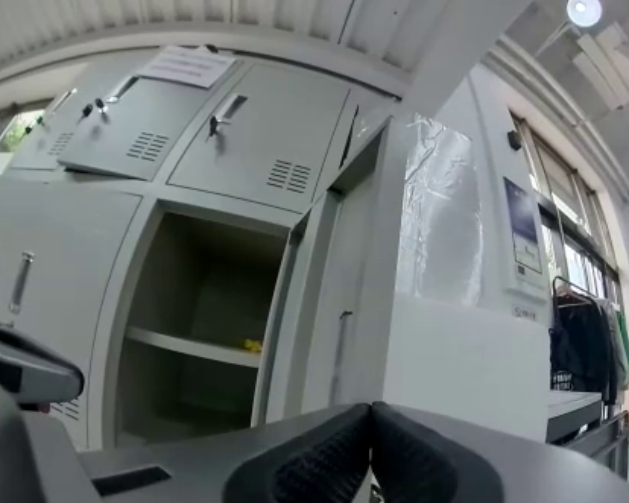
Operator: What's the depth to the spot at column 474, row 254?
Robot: about 51.9 cm
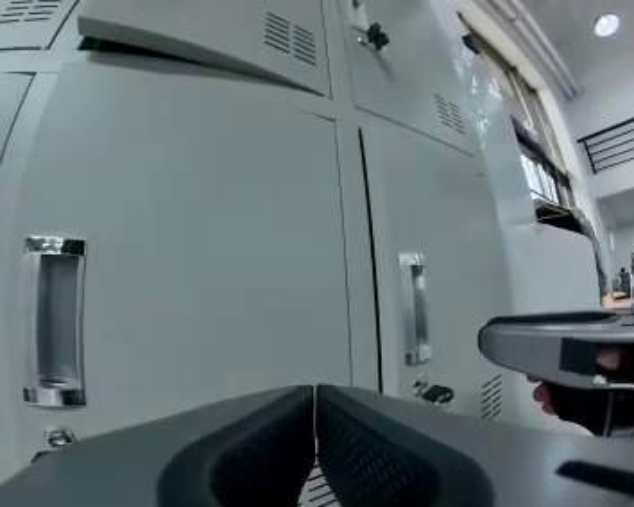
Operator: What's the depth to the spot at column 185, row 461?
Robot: about 5.4 cm
